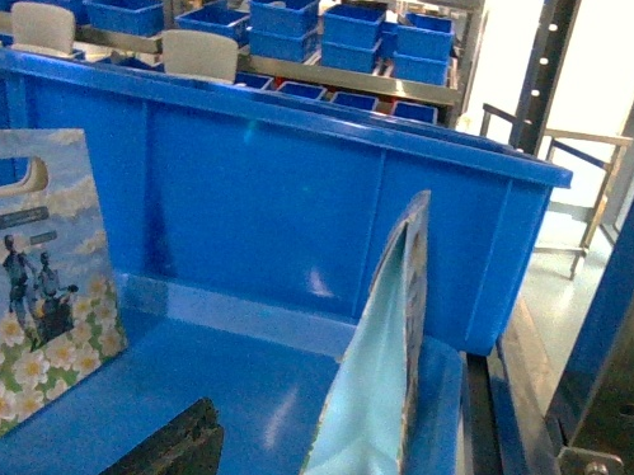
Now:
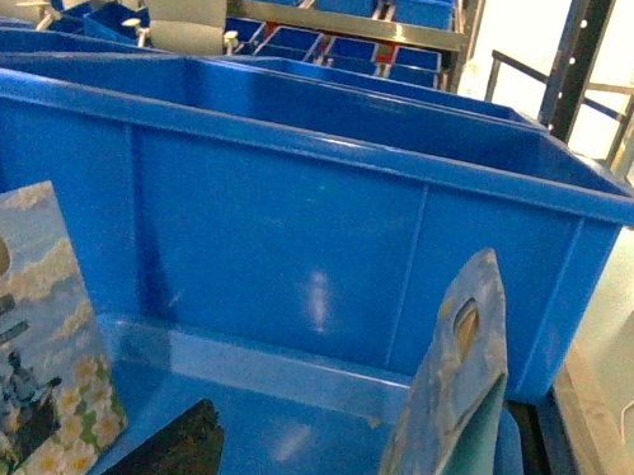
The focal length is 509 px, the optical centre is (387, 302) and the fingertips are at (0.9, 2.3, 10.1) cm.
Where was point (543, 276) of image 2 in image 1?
[482, 234]
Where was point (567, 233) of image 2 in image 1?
[500, 195]
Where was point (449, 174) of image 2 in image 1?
[401, 142]
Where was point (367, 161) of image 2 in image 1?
[334, 132]
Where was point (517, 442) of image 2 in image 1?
[460, 369]
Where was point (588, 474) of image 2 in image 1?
[520, 395]
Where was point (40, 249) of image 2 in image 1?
[71, 179]
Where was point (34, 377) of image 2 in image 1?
[58, 279]
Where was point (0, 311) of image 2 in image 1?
[38, 217]
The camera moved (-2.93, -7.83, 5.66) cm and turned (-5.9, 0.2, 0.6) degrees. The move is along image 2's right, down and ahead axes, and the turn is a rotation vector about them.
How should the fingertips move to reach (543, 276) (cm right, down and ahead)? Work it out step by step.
In image 1: (482, 234)
Lens distortion: small
Without the rotation = (482, 234) rotated by (5.9, -0.2, -0.6) degrees = (481, 179)
Disparity in y = 179 - 276 = -97 px
Pixels from centre = 179 - 302 = -123 px
Depth = (focal length * move down - pixels from centre * move ahead) / disparity = (509 * (-7.83) - (-123) * 5.66) / (-97) = (-3985.47 - (-696.18)) / (-97) = -3289.29 / (-97) = 33.9 cm
Right of the camera = (x - centre x) * depth / focal length = (543 - 387) * 33.9 / 509 = 10.4 cm
Down from the camera = (y - centre y) * depth / focal length = (276 - 302) * 33.9 / 509 = -1.7 cm
From the fingertips = (right, down, depth) - fingertips = (10.4, -1.7, 33.9) - (0.9, 2.3, 10.1) = (9.5, -4.0, 23.8) cm
Is that point where the fingertips would close? no
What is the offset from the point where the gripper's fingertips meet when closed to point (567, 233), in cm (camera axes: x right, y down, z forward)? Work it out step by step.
In image 1: (500, 195)
Lens distortion: small
Without the rotation = (500, 195) rotated by (5.9, -0.2, -0.6) degrees = (500, 138)
Disparity in y = 138 - 233 = -95 px
Pixels from centre = 138 - 302 = -164 px
Depth = (focal length * move down - pixels from centre * move ahead) / disparity = (509 * (-7.83) - (-164) * 5.66) / (-95) = (-3985.47 - (-928.24)) / (-95) = -3057.23 / (-95) = 32.2 cm
Right of the camera = (x - centre x) * depth / focal length = (567 - 387) * 32.2 / 509 = 11.4 cm
Down from the camera = (y - centre y) * depth / focal length = (233 - 302) * 32.2 / 509 = -4.4 cm
From the fingertips = (right, down, depth) - fingertips = (11.4, -4.4, 32.2) - (0.9, 2.3, 10.1) = (10.5, -6.7, 22.1) cm
Is that point where the fingertips would close? no
